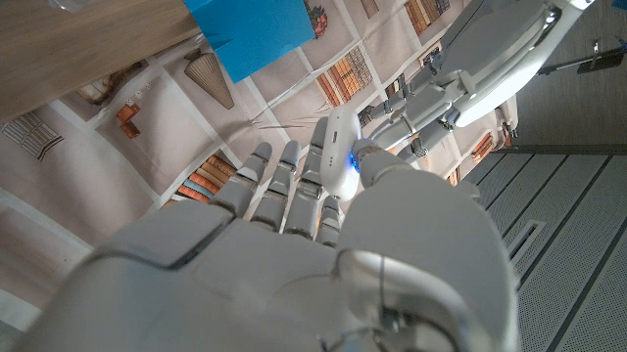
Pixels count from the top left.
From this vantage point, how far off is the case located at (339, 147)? approx. 14 cm
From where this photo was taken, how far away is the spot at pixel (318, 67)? approx. 63 cm
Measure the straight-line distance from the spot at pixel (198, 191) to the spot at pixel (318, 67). approx. 46 cm
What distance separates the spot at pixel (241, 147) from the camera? approx. 57 cm
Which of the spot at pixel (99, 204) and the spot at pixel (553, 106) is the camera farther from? the spot at pixel (553, 106)
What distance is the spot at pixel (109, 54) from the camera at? approx. 39 cm
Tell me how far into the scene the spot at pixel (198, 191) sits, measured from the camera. approx. 56 cm
